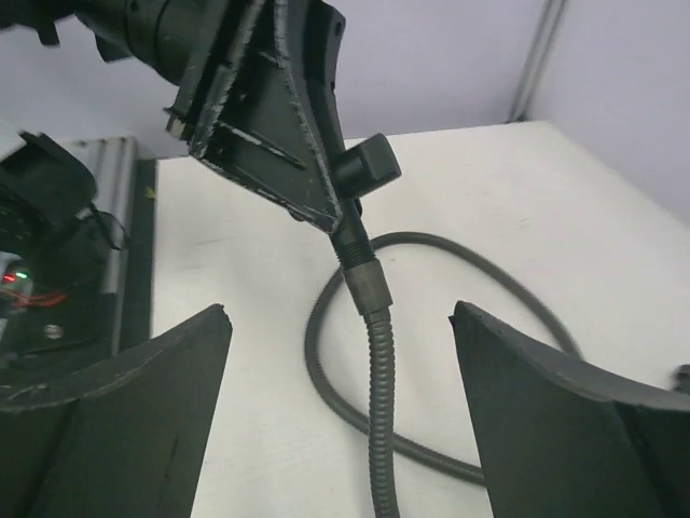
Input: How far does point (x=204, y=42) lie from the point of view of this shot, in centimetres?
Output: 20.0 centimeters.
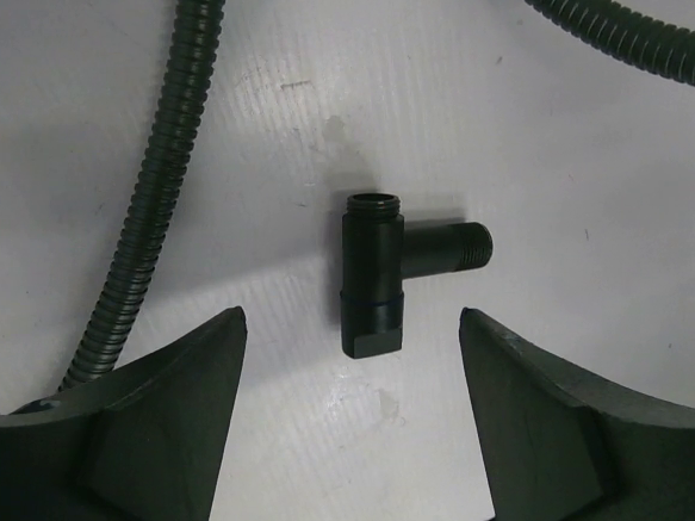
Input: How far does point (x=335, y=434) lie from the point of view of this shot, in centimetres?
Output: 21.7 centimeters.
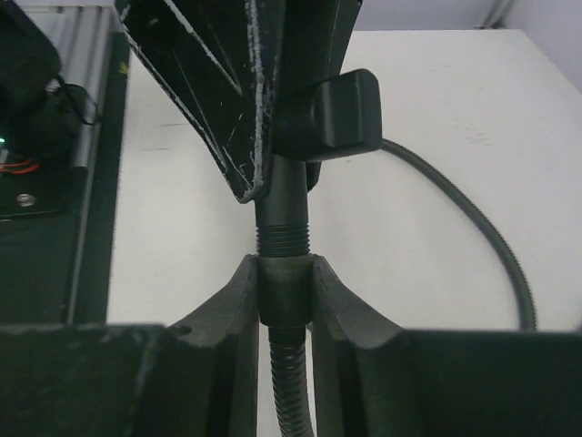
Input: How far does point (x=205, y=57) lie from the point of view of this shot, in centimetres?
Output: 12.5 centimeters.
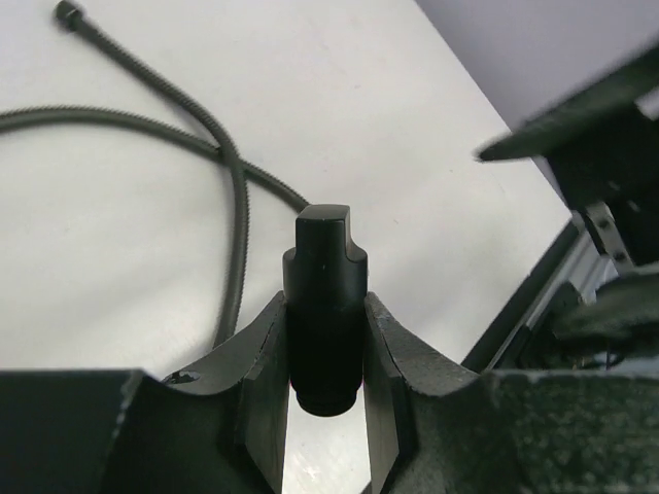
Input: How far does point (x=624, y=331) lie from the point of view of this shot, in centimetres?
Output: 43.0 centimeters.
